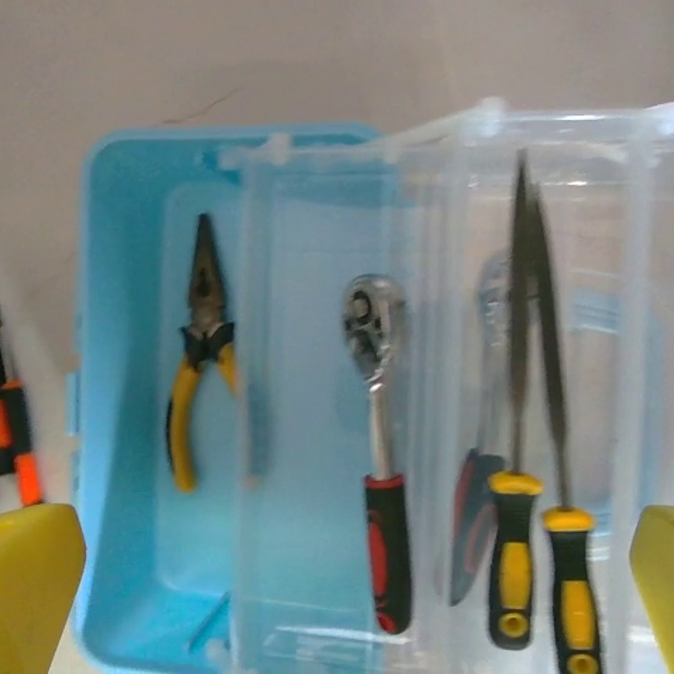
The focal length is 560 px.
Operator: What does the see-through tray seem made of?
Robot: Clear plastic
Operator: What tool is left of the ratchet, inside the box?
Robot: Pliers
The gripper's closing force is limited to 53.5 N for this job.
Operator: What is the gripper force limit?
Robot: The gripper force limit is 53.5 N.
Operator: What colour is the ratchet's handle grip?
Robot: Black and red
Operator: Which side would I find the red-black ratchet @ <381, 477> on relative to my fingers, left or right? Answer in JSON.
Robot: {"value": "right"}
